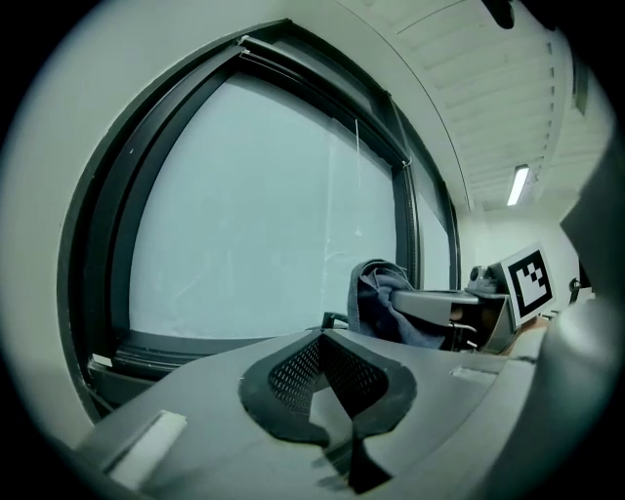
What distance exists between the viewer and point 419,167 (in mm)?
1135

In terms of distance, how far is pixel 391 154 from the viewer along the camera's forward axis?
553mm

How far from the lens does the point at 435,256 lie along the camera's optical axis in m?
0.996

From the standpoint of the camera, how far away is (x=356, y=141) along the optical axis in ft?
1.661

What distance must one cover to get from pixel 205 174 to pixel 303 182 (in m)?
0.222

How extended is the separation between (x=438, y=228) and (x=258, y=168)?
5.381 feet

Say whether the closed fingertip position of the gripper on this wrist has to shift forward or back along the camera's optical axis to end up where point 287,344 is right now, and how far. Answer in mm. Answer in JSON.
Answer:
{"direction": "back", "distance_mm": 28}

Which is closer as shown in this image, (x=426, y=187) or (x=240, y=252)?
(x=240, y=252)

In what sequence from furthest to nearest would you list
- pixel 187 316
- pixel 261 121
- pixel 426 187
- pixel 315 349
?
pixel 426 187, pixel 261 121, pixel 187 316, pixel 315 349

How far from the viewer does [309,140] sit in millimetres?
372

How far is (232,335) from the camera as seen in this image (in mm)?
238

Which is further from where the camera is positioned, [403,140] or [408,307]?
[403,140]

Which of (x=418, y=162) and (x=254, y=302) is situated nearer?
(x=254, y=302)

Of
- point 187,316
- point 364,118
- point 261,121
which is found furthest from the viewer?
point 364,118

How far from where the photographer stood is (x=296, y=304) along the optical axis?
12.57 inches

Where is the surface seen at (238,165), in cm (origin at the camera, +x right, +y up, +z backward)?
(-15.9, 18.0, -26.5)

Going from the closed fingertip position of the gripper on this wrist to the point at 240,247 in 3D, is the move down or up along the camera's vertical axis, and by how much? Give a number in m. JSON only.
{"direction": "up", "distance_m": 0.059}

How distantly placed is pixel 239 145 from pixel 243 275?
0.282 m

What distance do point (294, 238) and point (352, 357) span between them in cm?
28.1

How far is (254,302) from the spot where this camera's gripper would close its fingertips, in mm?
209

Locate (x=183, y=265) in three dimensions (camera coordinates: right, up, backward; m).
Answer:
(-0.226, -0.025, -0.204)

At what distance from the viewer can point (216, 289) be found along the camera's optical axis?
0.763 feet

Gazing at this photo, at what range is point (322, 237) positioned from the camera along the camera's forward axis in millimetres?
373

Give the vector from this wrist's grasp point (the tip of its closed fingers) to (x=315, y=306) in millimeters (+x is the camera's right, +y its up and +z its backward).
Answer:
(-4, -83, -237)

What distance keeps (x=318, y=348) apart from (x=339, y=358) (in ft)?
0.060

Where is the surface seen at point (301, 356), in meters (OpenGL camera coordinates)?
(-0.008, -0.062, -0.075)

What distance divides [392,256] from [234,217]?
566mm
